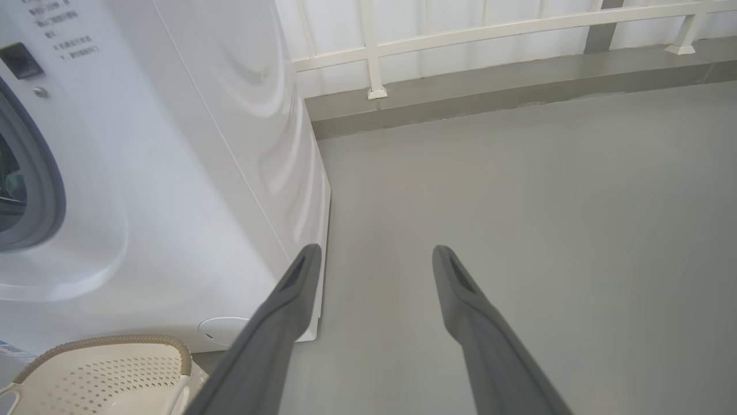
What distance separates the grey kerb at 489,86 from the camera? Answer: 34.3 inches
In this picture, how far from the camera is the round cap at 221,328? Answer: 15.7 inches
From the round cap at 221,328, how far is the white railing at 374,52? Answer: 31.2 inches
